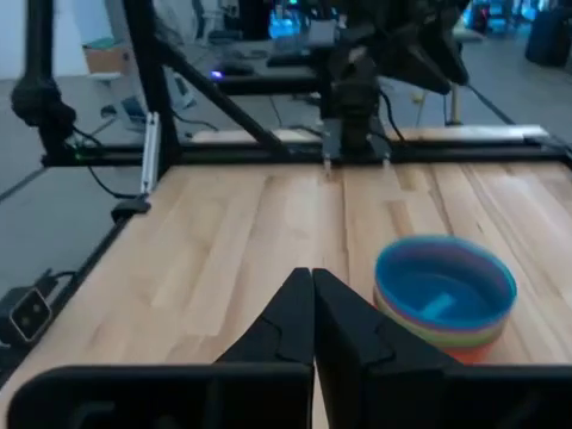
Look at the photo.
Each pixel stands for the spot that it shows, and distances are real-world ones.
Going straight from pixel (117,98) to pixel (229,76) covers 196.0cm.
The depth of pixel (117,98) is 271.4cm.
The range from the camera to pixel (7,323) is 37.1cm.
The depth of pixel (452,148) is 74.0cm.
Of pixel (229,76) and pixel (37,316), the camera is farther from pixel (229,76).
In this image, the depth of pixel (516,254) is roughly 49.3cm.
